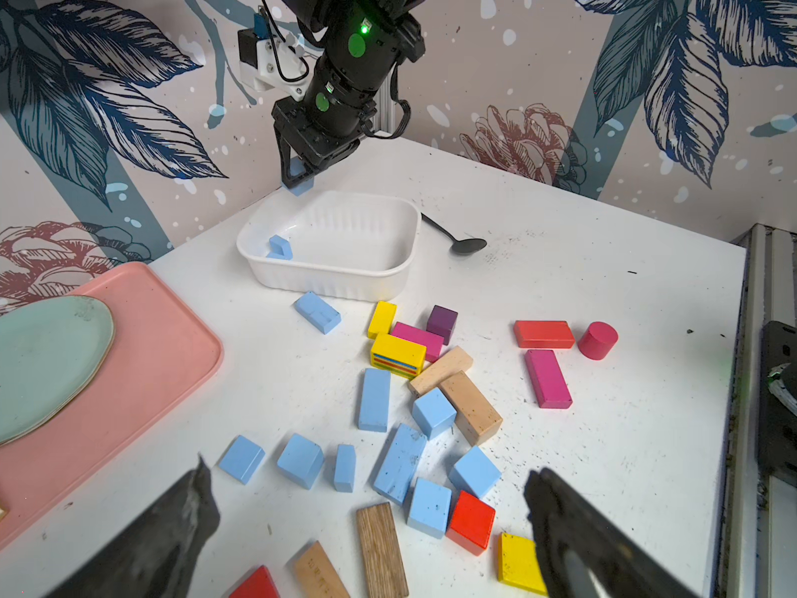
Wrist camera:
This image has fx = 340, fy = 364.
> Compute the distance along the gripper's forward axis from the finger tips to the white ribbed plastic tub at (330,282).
33.6 cm along the approach axis.
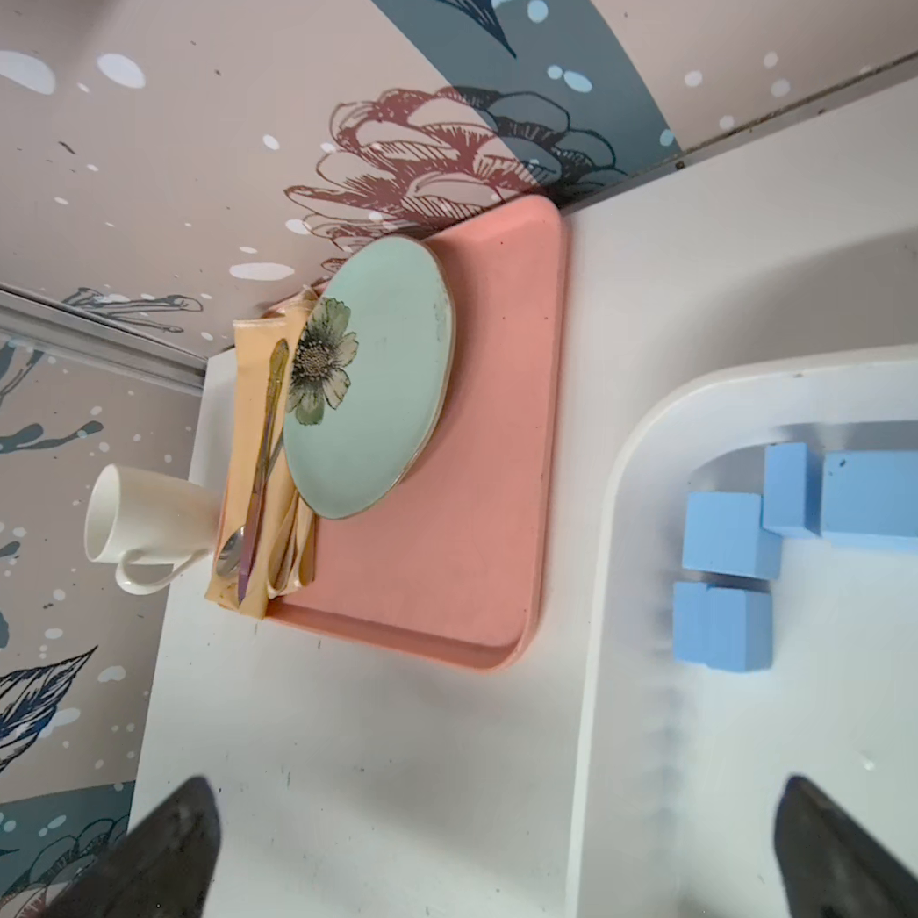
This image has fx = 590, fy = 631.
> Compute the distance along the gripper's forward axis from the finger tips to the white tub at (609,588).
12.1 cm along the approach axis.
